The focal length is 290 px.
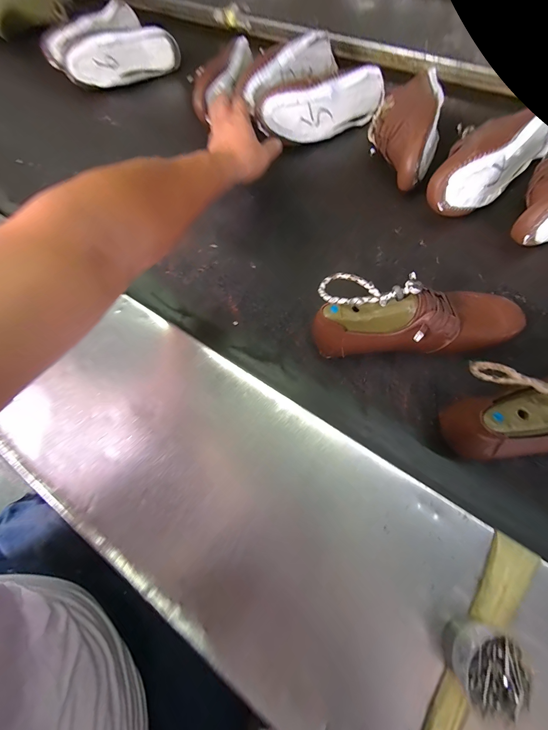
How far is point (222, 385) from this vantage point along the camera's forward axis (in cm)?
32.7

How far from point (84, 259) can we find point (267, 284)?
0.25 metres

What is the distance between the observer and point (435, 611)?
0.787 feet

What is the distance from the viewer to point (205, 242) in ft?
1.49

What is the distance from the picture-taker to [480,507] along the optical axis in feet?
0.98

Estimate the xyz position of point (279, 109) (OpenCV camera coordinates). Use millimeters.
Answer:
(9, -419, 468)

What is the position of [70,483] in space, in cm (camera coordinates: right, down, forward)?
(-21.6, 12.6, 30.3)

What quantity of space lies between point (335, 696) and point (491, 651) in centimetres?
12.3

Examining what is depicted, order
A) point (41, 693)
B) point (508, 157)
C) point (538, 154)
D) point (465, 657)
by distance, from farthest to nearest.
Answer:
1. point (538, 154)
2. point (508, 157)
3. point (41, 693)
4. point (465, 657)

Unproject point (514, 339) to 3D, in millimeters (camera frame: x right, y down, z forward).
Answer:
(303, -32, 360)

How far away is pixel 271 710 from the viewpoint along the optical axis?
0.725 ft

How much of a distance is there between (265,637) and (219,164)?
19.48 inches

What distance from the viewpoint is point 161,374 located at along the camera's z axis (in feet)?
1.12

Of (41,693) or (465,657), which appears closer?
(465,657)

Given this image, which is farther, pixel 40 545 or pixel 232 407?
pixel 40 545

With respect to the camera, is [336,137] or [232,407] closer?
[232,407]

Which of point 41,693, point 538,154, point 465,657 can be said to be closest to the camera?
point 465,657

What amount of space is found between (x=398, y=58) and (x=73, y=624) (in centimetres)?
98.5

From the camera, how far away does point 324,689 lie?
225 mm

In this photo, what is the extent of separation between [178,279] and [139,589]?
1.237 ft

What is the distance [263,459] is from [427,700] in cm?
22.0

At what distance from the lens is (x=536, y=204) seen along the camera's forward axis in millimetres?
354

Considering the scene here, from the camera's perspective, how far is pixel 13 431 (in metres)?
0.33
